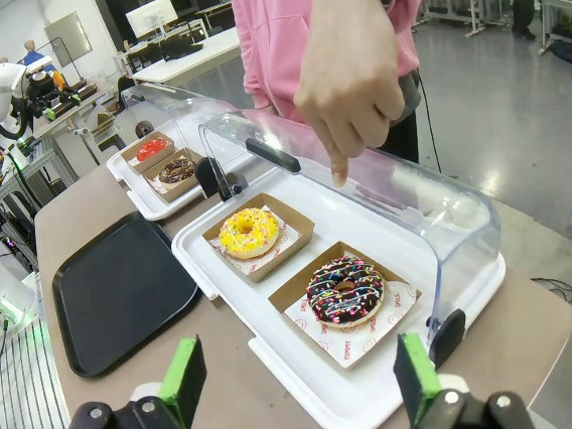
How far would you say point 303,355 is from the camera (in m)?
0.401

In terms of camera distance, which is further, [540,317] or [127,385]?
[127,385]

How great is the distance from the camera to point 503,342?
32.6 cm

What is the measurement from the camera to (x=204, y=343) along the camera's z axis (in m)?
0.480

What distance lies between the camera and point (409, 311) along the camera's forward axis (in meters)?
0.382

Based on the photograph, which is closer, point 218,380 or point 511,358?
point 511,358

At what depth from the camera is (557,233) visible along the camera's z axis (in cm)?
131.6

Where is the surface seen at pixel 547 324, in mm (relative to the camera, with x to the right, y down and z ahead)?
(285, 115, 315)

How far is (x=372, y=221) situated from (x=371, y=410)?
0.920 feet

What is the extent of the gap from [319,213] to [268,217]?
0.085 m

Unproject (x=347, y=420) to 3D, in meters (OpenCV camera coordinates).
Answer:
(0.062, 0.202, 0.320)

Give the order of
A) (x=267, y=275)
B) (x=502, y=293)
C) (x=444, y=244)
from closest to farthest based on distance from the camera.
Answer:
(x=444, y=244) < (x=502, y=293) < (x=267, y=275)

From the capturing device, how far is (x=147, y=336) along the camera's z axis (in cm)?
50.2

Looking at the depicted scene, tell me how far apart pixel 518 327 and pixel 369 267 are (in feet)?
0.624

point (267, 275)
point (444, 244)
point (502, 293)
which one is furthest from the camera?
point (267, 275)

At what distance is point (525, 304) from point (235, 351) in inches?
14.31

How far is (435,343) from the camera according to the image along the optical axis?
0.311 meters

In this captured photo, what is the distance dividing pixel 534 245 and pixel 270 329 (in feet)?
4.572

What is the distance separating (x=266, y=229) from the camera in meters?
0.535

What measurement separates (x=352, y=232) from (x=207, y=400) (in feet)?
0.999

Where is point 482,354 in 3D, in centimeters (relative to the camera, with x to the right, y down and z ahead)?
(20.7, 14.4, 32.6)

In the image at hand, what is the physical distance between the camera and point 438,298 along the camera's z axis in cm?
28.4

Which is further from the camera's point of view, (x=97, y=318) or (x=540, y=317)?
(x=97, y=318)
